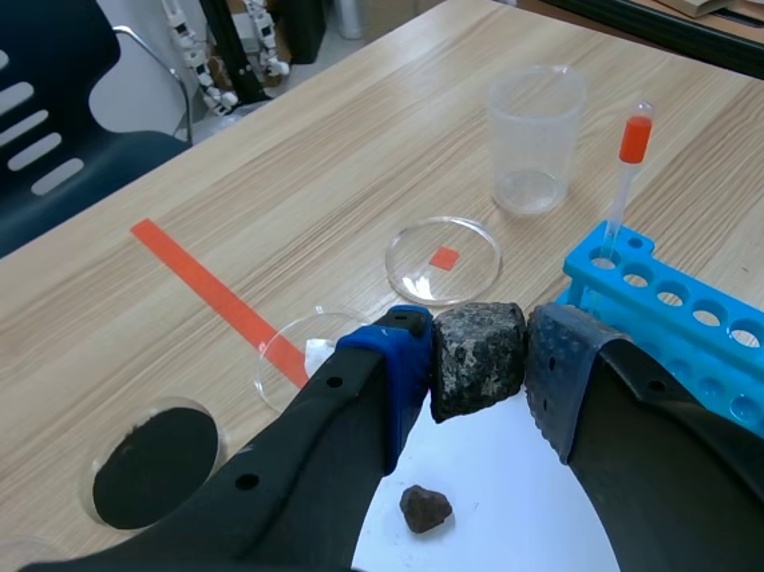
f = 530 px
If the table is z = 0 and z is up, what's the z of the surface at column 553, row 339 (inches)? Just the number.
8.2
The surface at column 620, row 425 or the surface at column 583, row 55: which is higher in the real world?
surface at column 620, row 425
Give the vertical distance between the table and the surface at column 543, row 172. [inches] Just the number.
1.7
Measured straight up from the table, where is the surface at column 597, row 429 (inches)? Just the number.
8.2
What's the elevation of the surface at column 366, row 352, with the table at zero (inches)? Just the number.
8.6
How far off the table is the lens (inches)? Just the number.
12.4
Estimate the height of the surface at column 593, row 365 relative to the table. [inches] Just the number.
8.5
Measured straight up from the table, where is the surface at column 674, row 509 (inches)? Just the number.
8.7
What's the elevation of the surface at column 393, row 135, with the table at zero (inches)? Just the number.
0.0
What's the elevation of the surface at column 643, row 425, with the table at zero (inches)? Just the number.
8.8
